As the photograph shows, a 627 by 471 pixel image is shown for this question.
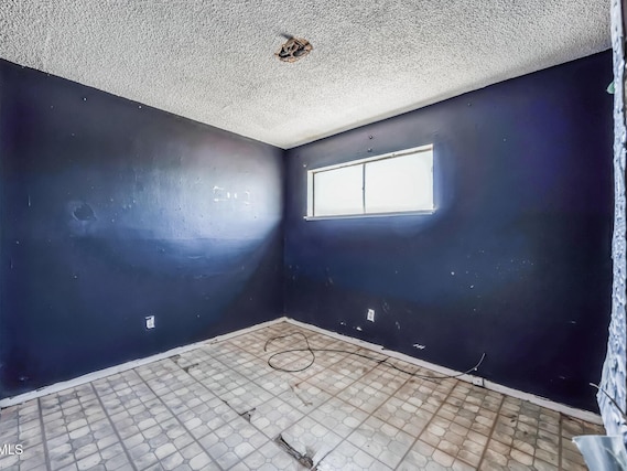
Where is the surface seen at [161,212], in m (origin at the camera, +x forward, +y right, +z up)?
(2.50, -1.46, 0.22)

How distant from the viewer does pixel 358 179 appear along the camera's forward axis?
3.07 meters

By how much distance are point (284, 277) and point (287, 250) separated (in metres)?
0.37

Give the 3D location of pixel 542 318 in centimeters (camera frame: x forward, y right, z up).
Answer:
(199, 159, -58)

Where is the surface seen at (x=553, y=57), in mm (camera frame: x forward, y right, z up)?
(1881, 1571, 1169)

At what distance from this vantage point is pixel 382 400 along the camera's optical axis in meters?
1.95

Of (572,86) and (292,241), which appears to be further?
(292,241)

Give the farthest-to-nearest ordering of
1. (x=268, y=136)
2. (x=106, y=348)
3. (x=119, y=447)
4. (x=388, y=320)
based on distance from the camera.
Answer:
1. (x=268, y=136)
2. (x=388, y=320)
3. (x=106, y=348)
4. (x=119, y=447)

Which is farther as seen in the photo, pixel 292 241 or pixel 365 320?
pixel 292 241

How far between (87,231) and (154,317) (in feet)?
3.08

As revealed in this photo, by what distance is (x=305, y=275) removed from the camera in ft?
11.4

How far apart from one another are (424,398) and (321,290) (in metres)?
1.57

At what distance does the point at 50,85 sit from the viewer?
1895mm

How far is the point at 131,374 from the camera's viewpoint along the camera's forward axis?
2162 millimetres

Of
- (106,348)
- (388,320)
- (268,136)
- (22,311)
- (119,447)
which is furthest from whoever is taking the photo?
(268,136)

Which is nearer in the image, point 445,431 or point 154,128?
point 445,431

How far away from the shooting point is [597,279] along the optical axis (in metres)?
1.83

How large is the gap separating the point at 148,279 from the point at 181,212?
710mm

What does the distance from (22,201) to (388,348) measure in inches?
127

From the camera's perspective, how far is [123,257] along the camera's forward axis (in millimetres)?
2263

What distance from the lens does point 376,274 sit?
111 inches

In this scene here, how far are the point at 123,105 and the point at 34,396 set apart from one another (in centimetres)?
233

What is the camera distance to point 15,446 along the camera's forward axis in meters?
1.38
